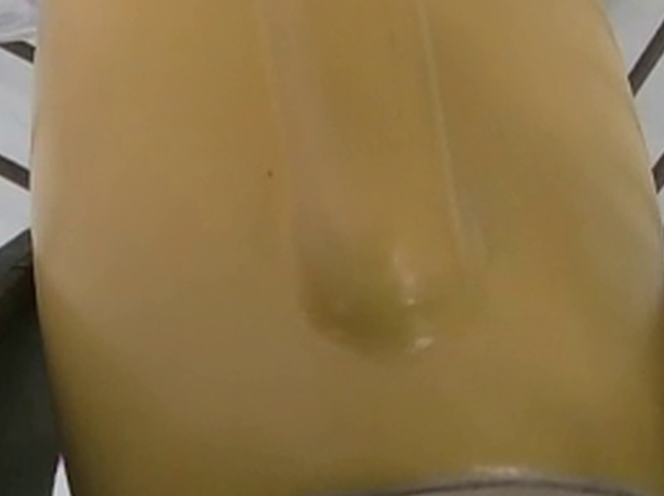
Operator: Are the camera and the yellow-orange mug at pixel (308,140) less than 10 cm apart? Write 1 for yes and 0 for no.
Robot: 1
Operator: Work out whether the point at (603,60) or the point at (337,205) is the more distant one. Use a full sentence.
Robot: Looking at the point at (603,60) and the point at (337,205), the one further back is the point at (603,60).
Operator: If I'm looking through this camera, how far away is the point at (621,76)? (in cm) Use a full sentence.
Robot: The point at (621,76) lies at roughly 11.1 cm from the camera.
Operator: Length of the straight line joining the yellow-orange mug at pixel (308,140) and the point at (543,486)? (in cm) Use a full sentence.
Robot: Measured in 3D, the distance from the yellow-orange mug at pixel (308,140) to the point at (543,486) is 3.4 cm.
